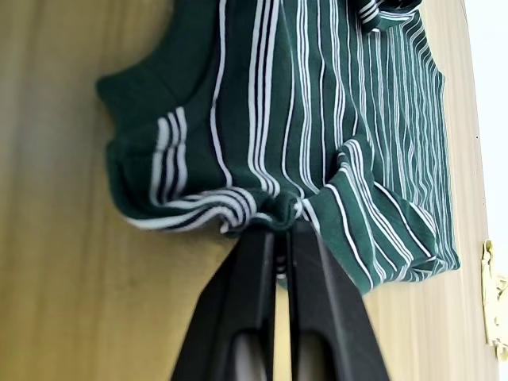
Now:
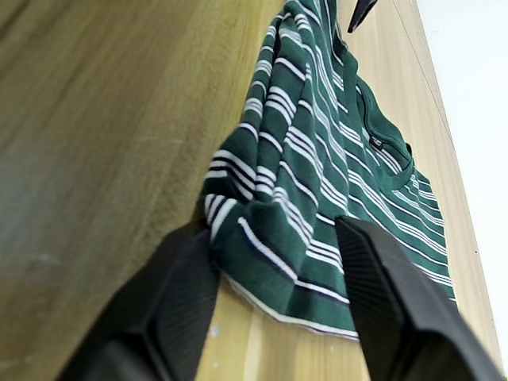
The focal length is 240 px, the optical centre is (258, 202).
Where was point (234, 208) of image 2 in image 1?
moved
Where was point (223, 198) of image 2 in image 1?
moved
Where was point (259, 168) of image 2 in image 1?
moved
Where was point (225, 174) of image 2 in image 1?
moved
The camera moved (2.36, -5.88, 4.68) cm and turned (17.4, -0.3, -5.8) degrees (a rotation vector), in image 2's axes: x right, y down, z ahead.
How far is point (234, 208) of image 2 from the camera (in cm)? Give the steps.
In image 1: it moved, so can't triangulate
Depth ≈ 8.6 cm
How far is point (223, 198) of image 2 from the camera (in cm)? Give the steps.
In image 1: it moved, so can't triangulate
Depth ≈ 8.8 cm
